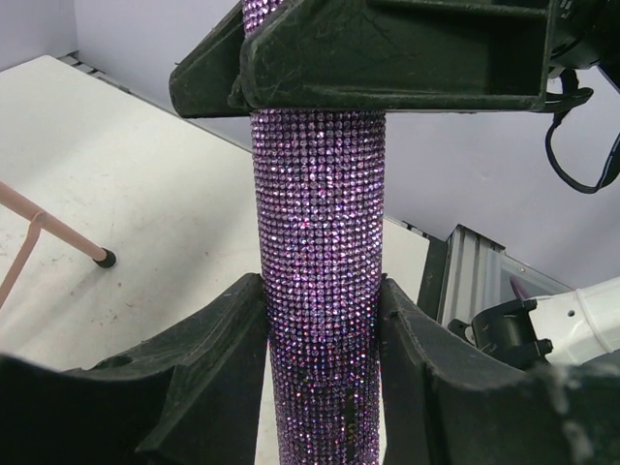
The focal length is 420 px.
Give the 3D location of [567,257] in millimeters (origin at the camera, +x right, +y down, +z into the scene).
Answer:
(445, 43, 695)

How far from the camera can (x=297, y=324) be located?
0.126 meters

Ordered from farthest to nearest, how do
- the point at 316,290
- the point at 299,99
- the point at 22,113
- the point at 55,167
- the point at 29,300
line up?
the point at 22,113 → the point at 55,167 → the point at 29,300 → the point at 316,290 → the point at 299,99

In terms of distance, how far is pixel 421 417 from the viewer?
61 mm

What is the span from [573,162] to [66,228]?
65.2 centimetres

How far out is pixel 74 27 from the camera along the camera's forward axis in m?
0.738

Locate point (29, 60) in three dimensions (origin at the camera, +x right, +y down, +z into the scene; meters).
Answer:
(-0.444, -0.273, 0.690)

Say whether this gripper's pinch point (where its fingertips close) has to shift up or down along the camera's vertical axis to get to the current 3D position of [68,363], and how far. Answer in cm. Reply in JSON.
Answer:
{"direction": "down", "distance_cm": 10.6}

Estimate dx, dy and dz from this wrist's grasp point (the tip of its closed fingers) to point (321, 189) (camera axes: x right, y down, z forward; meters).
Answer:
(-0.001, -0.030, -0.036)

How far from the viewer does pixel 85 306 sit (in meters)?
0.449

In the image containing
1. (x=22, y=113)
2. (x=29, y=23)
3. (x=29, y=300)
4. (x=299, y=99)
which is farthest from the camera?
(x=29, y=23)

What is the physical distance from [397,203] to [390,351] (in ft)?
2.175

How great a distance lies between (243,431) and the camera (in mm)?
104

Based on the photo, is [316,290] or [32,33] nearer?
[316,290]

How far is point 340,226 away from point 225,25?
0.069 meters

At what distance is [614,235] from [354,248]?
0.710m

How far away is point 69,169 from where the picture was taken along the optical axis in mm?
565

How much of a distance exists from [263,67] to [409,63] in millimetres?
38

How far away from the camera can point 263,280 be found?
0.135 metres

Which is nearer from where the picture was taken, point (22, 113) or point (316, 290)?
point (316, 290)

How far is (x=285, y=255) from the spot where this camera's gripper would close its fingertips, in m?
0.032

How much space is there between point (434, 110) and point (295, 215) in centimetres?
4.6

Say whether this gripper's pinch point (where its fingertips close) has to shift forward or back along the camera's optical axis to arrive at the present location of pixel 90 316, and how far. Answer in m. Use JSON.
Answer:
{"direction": "forward", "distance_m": 0.294}

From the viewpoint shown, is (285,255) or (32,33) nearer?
(285,255)

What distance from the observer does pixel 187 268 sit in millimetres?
516

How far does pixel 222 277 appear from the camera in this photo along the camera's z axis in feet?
1.710

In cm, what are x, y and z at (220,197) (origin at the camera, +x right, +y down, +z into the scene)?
(-12.8, -5.1, 61.2)
